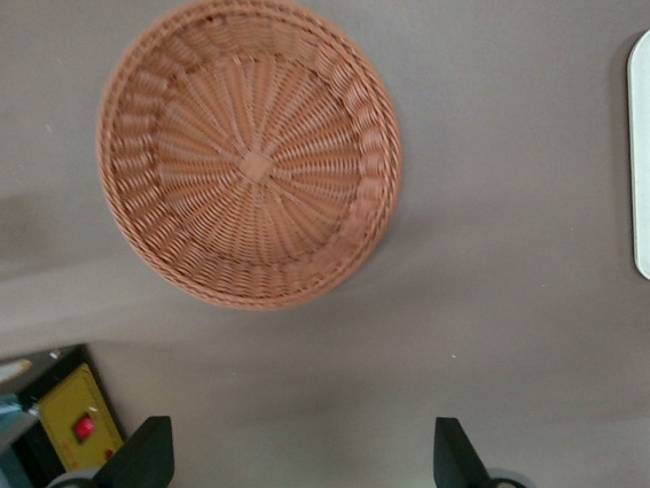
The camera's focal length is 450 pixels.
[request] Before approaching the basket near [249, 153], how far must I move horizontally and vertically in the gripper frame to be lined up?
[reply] Move the gripper 3.2 inches left and 5.3 inches up.
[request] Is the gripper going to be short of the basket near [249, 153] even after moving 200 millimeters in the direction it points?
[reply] yep
